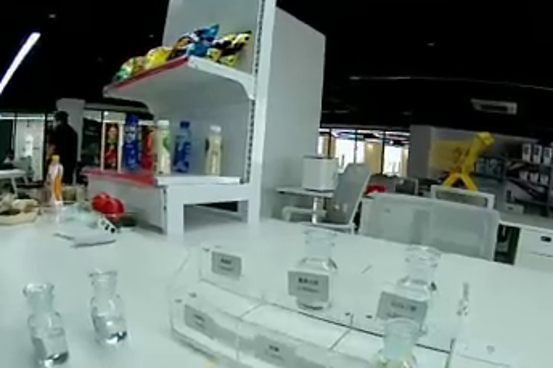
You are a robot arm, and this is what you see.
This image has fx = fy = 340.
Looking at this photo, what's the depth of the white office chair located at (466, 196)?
Approx. 193.4 centimeters
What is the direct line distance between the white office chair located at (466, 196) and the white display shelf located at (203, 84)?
Approx. 170.6 centimeters
